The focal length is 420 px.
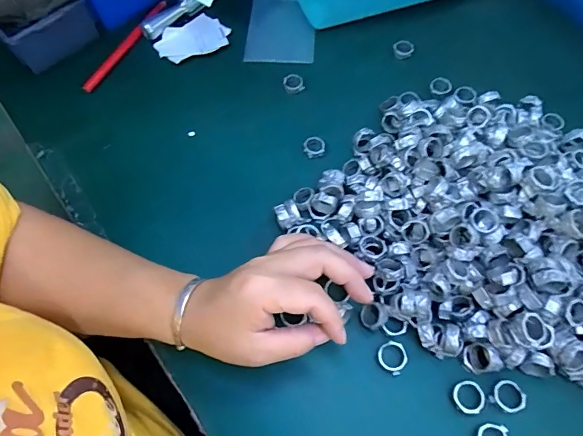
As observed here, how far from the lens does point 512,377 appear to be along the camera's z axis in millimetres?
317

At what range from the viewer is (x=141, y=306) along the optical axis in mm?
302

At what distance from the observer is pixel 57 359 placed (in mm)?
239

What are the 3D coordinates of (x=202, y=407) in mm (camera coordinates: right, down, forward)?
(-68, 145, 321)

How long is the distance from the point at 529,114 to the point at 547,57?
14.6 cm

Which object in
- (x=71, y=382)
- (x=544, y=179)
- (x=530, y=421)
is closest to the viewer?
(x=71, y=382)

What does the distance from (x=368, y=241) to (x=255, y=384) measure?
0.148m

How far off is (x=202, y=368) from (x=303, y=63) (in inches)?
13.67

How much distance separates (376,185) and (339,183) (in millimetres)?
33

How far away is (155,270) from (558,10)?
1.747 feet

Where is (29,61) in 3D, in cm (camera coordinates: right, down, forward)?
(-30.7, -18.4, 49.4)

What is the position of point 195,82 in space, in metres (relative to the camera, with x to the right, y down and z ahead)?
(-0.113, -0.161, 0.497)

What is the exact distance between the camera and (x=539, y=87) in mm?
497

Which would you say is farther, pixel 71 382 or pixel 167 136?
pixel 167 136

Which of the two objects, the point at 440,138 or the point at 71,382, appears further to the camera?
the point at 440,138

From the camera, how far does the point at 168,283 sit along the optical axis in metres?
0.309

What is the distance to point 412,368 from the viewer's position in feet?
1.058

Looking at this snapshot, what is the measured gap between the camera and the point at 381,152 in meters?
0.397

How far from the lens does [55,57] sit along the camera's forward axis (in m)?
0.502

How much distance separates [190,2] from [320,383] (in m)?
0.461

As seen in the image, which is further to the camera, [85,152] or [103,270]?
[85,152]

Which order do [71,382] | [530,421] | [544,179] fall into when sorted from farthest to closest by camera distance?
[544,179] > [530,421] > [71,382]

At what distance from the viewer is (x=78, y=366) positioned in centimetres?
25.2
